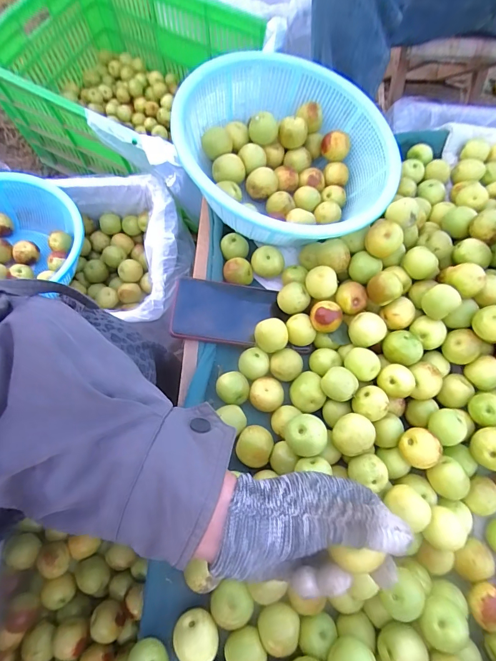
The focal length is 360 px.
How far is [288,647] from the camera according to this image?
304mm

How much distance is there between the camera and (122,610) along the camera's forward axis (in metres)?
0.427

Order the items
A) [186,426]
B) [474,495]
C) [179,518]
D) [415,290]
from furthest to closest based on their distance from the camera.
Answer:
[415,290] → [474,495] → [186,426] → [179,518]

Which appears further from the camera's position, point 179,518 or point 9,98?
point 9,98

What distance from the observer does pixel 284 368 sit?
0.394m

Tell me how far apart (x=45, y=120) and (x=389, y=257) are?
30.54 inches

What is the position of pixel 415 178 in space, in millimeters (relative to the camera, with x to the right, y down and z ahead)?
(233, -211, 504)

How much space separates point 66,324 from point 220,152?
1.093 ft

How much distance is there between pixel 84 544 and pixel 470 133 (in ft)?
2.521

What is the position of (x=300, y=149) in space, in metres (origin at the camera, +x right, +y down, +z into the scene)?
(0.070, -0.244, 0.488)

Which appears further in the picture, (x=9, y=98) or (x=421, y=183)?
(x=9, y=98)

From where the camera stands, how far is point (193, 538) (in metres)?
0.208

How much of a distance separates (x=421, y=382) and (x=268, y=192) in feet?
0.950

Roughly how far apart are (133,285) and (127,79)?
1.942 ft

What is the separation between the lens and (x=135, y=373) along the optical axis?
247 millimetres

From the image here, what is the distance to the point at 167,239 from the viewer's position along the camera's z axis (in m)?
0.622

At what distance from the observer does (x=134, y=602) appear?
1.417 ft

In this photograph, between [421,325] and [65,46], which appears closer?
[421,325]

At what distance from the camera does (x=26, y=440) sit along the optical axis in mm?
195

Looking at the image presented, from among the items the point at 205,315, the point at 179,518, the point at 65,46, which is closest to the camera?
the point at 179,518

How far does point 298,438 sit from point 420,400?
0.479 feet

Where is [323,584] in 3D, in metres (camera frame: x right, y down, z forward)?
(0.047, 0.158, 0.226)

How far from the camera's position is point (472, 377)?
387 millimetres
